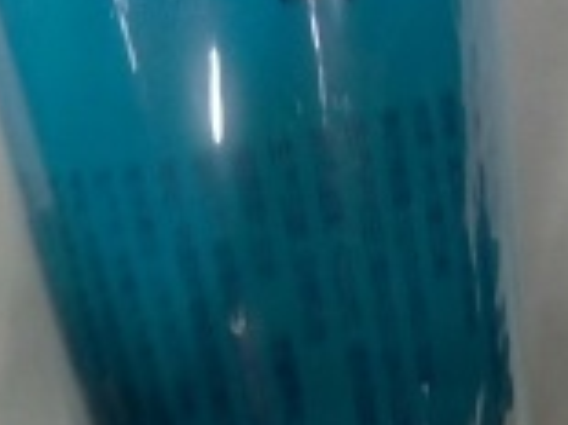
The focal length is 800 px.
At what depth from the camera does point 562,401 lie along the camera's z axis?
154mm

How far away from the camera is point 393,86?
69 millimetres

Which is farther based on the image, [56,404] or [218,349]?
[56,404]

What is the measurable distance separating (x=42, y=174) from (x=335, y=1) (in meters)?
0.032

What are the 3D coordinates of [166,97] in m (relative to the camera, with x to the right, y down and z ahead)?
(-0.010, -0.010, 0.068)

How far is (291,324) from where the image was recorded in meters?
0.073

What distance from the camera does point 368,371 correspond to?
76 millimetres

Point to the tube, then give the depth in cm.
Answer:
(287, 254), 7.1 cm

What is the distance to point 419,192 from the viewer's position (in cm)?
7.3

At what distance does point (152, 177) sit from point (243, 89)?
0.011 meters

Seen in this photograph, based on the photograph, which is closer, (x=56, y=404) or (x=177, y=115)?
(x=177, y=115)

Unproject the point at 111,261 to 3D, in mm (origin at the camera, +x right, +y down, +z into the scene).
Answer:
(-16, 5, 74)

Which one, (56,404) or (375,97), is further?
(56,404)

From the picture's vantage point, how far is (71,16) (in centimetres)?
6.7

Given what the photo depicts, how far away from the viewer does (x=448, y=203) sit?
75 millimetres

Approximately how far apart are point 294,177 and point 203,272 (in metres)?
0.012

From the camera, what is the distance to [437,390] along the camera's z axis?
78 millimetres
